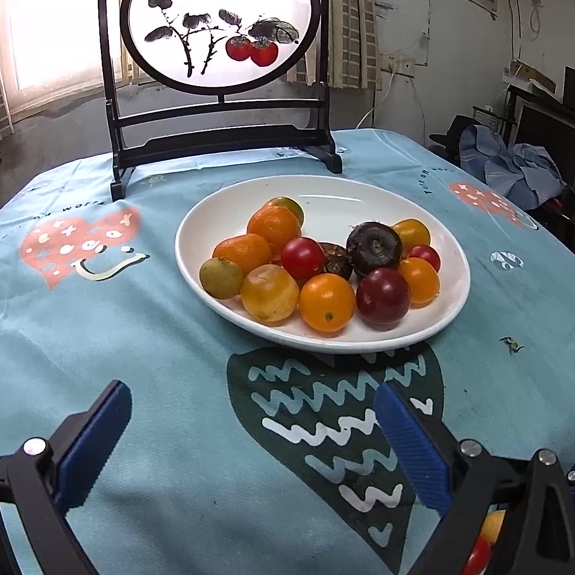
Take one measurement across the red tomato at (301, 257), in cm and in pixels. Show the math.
Physical span ≈ 2.9 cm
Endpoints: (283, 267), (321, 248)
Span in pixels = √((321 - 283)² + (267 - 248)²) = 42 px
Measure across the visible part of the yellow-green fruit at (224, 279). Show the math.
Physical span ≈ 2.8 cm
Endpoints: (199, 272), (241, 285)
Span in pixels = √((241 - 199)² + (285 - 272)²) = 44 px
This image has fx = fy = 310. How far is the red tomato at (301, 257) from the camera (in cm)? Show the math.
Depth = focal length · physical span / span in pixels = 310 · 2.9 / 42 = 21.4 cm
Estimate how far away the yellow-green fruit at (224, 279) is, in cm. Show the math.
Depth = focal length · physical span / span in pixels = 310 · 2.8 / 44 = 19.7 cm
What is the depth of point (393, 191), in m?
0.387
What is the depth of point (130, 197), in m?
0.392
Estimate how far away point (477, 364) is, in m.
0.182
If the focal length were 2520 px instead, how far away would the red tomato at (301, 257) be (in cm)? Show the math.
Depth = focal length · physical span / span in pixels = 2520 · 2.9 / 42 = 174.0 cm
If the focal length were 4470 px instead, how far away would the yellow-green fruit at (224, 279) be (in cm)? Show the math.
Depth = focal length · physical span / span in pixels = 4470 · 2.8 / 44 = 284.5 cm
